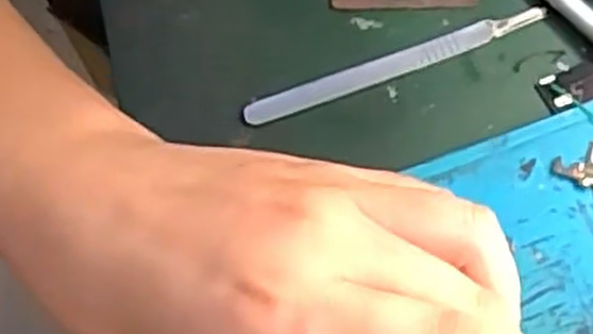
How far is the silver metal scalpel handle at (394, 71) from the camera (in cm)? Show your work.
Edge pixels: (242, 119), (546, 12)
True size ≈ 11.8 cm
Apparent size = √((546 - 242)² + (119 - 12)²) = 322 px
Focal length ≈ 850 px
Depth = focal length × true size / apparent size = 850 × 11.8 / 322 = 31.1 cm
